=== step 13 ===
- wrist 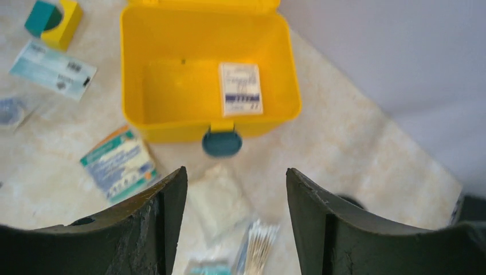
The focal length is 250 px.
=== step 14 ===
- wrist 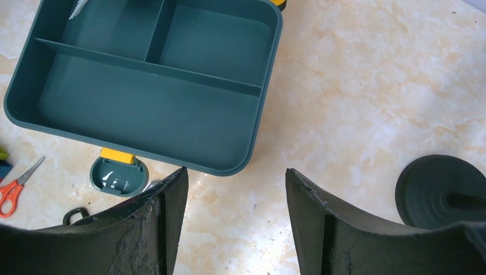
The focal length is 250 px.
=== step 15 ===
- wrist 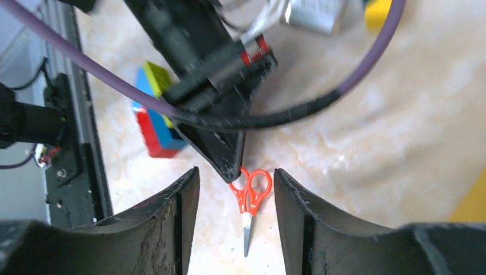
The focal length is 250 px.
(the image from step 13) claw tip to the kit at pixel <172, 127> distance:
6 inches.
